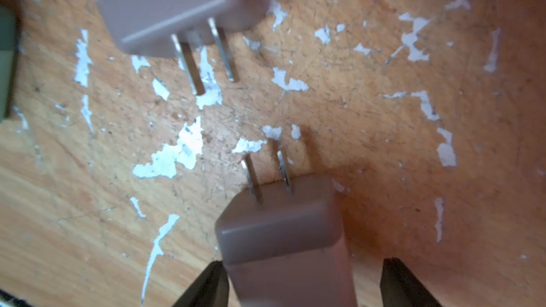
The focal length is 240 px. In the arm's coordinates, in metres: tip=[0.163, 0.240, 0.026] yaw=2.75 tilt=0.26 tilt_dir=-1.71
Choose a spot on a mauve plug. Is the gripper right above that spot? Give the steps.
Mauve plug: at (287, 260)
Spot straight below the gripper: (305, 273)
Gap right in the picture ≈ -0.005 m
Gap up in the picture ≈ 0.016 m
Picture right, in the arm's axes = (cos(yaw), sin(yaw)) = (cos(2.75), sin(2.75)) = (-0.924, 0.382)
Picture up, in the arm's axes = (-sin(yaw), cos(yaw)) = (-0.382, -0.924)
Move = gap right · picture right + gap up · picture up = -0.005 · (-0.924, 0.382) + 0.016 · (-0.382, -0.924) = (-0.001, -0.017) m
Target = tip + move = (0.163, 0.240) + (-0.001, -0.017) = (0.162, 0.223) m
Length of the move = √((-0.001)² + (-0.017)²) = 0.017 m
Lined up (within 0.02 m)? 0.017 < 0.02, so yes
